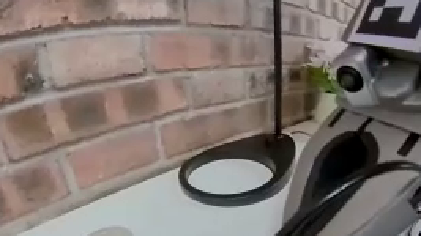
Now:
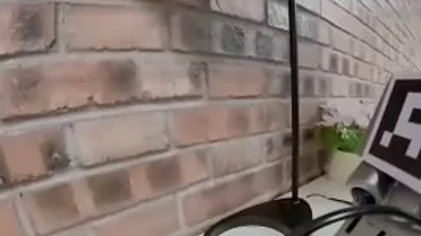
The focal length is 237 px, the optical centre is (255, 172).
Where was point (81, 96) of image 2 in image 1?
[55, 16]
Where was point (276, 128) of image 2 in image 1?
[260, 62]
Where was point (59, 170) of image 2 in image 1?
[32, 92]
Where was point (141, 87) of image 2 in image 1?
[116, 8]
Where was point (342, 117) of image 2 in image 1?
[330, 57]
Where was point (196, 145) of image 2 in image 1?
[174, 71]
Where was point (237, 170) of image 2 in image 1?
[218, 103]
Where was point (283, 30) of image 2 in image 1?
out of view
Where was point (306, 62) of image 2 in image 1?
out of view
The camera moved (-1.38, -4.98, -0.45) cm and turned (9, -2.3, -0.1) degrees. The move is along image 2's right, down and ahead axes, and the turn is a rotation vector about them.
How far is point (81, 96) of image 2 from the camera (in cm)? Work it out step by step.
Same point in image 1: (55, 16)
Lens distortion: too large to triangulate
Depth: about 20.3 cm
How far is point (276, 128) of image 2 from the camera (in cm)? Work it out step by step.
Same point in image 1: (260, 62)
Lens distortion: too large to triangulate
Depth: about 43.9 cm
